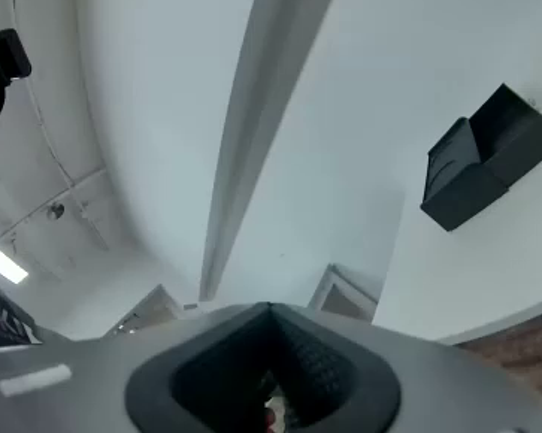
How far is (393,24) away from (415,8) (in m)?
0.075

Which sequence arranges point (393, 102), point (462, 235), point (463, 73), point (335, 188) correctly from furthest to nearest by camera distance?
1. point (335, 188)
2. point (393, 102)
3. point (463, 73)
4. point (462, 235)

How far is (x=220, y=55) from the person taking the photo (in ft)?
2.011

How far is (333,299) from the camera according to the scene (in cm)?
110.7

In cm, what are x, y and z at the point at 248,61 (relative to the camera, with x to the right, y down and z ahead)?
(-7.2, -49.7, 62.8)

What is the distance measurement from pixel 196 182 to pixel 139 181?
84.3 cm

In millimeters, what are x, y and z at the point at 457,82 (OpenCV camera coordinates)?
(504, -347, 439)

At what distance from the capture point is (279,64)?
0.680 m

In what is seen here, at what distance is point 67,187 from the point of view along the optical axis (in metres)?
1.847

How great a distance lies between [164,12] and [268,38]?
43.9cm

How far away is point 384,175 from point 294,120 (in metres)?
0.380

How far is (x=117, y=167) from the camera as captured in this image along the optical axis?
1835 millimetres

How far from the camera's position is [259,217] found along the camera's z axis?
1252 mm

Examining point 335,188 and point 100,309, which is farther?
point 100,309

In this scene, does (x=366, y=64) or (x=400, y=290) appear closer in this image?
(x=400, y=290)

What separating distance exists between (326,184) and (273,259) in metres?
0.694

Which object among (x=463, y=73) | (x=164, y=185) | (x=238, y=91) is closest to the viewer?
(x=463, y=73)

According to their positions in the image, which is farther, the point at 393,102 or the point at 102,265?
the point at 102,265

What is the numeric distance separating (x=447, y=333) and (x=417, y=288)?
0.139 m

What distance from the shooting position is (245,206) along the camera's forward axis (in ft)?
4.145

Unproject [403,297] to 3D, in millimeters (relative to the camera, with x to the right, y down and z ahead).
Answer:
(263, 166, 403)

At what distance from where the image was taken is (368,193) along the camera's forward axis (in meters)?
0.799

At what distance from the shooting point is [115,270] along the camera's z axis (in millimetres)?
2907
